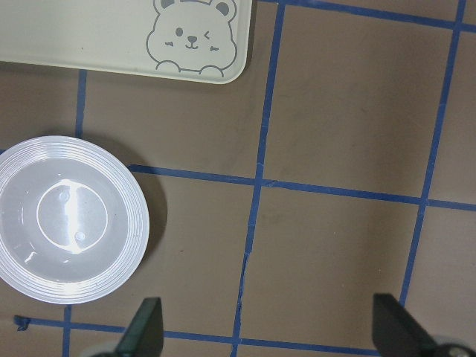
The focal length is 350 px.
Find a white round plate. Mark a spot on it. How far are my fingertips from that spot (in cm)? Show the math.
Where the fingertips would meet: pixel (264, 303), depth ~ 16.0 cm
White round plate: pixel (75, 213), depth ~ 47.0 cm
Forward = object depth - fingertip depth = 47.0 - 16.0 = 31.0 cm
Right of the fingertips ~ -23.5 cm
Down from the fingertips ~ -1.0 cm
Distance = sqrt(forward**2 + right**2 + down**2) = sqrt(31.0**2 + (-23.5)**2 + (-1.0)**2) = 38.9 cm
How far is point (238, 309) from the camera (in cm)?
50.6
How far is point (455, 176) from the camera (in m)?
0.487
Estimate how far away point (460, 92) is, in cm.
46.9
